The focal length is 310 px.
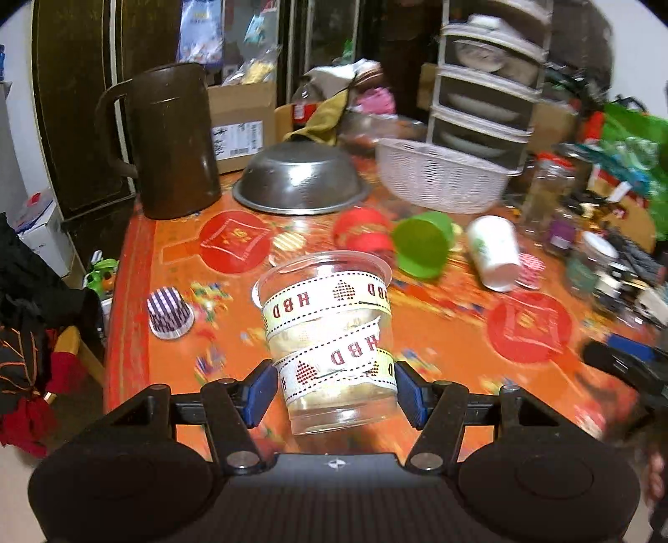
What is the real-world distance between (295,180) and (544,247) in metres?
0.444

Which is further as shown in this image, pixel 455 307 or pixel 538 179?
pixel 538 179

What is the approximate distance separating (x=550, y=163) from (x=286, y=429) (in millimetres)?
554

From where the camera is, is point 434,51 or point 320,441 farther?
point 434,51

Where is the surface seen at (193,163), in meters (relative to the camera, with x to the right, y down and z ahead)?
(-0.229, -0.216, 0.439)

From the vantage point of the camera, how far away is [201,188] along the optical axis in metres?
0.469

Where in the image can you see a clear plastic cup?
(330,338)

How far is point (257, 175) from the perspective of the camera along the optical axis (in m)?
0.484

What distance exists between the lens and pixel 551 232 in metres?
0.426

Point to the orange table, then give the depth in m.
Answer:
[439, 330], 0.315 m

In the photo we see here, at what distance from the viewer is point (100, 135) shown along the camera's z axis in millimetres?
327

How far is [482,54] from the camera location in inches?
15.53

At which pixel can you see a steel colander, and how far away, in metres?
[301, 180], 0.469 metres

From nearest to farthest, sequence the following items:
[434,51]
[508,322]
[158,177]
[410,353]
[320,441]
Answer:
[320,441], [410,353], [508,322], [158,177], [434,51]

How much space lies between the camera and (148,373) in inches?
9.96

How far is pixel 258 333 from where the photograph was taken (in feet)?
0.984

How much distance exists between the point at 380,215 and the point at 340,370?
0.265m

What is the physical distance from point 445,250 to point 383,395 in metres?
0.254

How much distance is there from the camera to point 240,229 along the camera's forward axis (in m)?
0.440

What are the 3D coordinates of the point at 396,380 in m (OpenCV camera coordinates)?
(0.027, 0.037, 0.129)

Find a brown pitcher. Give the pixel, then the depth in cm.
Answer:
(167, 138), 38.7 cm
